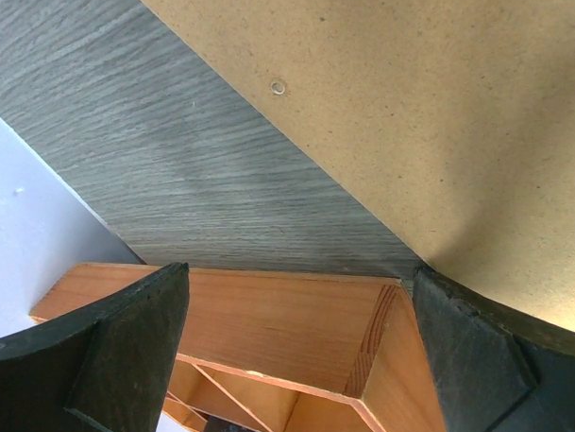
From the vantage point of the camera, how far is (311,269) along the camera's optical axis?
0.177 meters

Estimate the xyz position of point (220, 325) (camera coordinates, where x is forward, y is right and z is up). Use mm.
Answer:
(183, -30, -49)

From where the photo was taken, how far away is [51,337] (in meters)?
0.080

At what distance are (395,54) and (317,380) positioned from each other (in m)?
0.105

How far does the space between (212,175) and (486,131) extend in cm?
9.9

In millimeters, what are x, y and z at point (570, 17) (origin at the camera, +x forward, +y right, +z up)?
(72, 52, 36)

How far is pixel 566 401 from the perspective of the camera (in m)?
0.061

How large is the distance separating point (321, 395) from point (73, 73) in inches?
5.66

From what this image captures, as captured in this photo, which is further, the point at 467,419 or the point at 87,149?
the point at 87,149

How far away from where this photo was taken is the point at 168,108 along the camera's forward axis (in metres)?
0.141

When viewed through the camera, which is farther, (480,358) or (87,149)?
(87,149)

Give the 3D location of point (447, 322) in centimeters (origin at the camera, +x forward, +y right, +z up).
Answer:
(11.4, 4.6, -3.1)

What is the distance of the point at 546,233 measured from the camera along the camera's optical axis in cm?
10.9

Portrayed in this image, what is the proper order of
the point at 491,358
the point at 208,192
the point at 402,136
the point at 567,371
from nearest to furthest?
the point at 567,371 → the point at 491,358 → the point at 402,136 → the point at 208,192

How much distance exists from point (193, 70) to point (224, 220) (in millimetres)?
71

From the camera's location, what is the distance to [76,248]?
31.0 cm

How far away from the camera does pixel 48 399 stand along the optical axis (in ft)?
0.230

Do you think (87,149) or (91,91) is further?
(87,149)

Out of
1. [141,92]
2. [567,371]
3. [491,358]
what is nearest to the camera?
[567,371]

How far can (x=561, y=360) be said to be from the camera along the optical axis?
0.062 meters

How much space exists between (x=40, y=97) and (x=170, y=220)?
0.074 m

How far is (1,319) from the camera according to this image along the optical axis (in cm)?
27.4

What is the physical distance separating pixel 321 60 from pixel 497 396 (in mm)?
87
